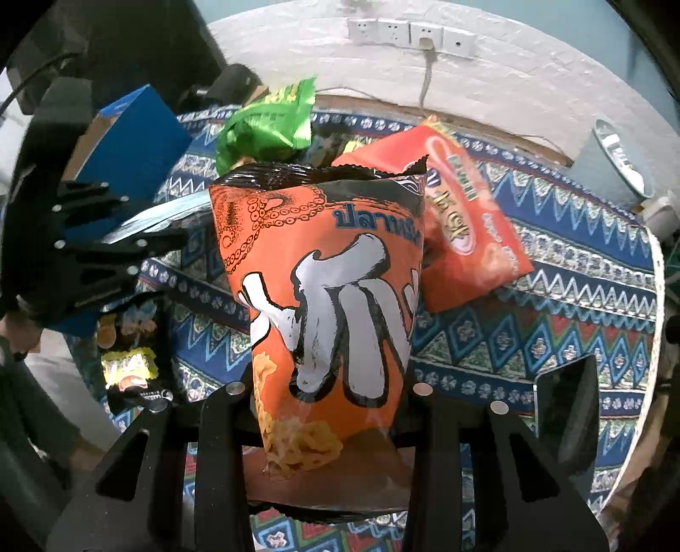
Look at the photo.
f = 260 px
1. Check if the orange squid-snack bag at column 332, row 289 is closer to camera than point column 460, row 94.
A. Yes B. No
A
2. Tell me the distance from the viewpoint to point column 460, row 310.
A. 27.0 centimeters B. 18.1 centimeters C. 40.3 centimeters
B
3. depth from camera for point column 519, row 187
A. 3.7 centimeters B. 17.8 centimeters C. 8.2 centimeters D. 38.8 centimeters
B
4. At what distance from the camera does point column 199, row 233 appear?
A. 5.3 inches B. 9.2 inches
B
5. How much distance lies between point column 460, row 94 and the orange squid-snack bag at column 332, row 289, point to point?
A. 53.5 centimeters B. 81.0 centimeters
B
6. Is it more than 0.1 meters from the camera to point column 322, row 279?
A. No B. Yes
A
